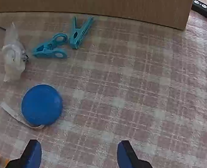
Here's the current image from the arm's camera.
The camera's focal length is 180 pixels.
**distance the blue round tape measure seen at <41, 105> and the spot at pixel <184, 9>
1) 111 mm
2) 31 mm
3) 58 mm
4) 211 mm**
4

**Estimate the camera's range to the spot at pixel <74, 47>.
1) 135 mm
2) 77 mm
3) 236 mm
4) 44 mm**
3

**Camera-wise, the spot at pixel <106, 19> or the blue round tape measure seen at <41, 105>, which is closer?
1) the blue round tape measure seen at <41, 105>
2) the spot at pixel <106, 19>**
1

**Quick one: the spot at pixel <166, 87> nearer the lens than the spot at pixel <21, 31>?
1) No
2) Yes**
2

